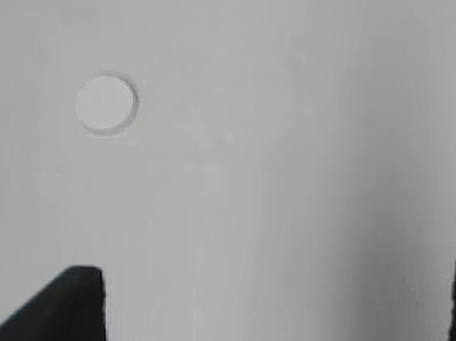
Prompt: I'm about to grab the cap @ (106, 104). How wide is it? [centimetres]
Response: 4.3

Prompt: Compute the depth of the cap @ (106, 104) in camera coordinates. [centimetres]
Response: 47.3

